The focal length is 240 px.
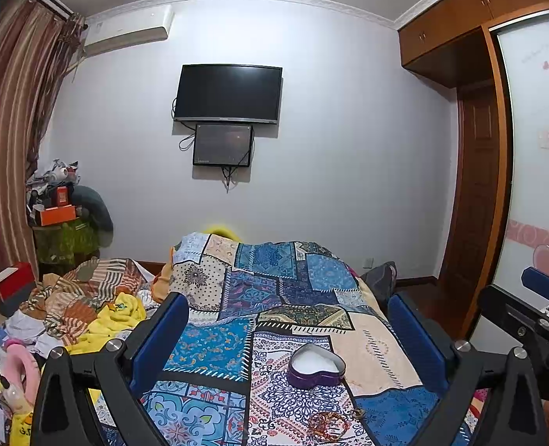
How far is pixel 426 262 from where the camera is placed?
6.667 ft

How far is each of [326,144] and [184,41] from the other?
4.675ft

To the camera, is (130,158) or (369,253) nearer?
(130,158)

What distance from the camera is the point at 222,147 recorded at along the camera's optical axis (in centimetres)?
153.2

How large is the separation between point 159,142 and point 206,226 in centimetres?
72.3

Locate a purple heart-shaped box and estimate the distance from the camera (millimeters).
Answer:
(316, 370), 352 millimeters

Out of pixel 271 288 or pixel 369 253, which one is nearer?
pixel 271 288

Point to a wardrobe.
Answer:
[528, 183]

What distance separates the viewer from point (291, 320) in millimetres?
530

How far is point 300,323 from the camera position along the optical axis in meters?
0.520

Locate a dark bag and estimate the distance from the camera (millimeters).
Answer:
(381, 279), 1630 millimeters

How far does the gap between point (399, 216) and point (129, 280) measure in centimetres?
202.7

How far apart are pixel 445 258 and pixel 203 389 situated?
2.375 m

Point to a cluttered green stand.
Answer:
(65, 240)

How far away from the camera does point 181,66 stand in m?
1.436

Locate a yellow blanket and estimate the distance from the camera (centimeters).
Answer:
[108, 318], 55.6 centimeters

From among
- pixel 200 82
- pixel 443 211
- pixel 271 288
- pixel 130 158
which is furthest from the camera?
pixel 443 211

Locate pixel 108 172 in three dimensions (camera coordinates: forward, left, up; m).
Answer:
(1.521, 1.308, 0.399)

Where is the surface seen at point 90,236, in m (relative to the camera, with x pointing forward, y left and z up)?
(1.419, 1.394, -0.092)

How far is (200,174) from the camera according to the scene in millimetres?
1627

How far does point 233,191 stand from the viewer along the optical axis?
1680mm

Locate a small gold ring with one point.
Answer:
(357, 413)

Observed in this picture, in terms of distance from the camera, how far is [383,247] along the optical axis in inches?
75.80
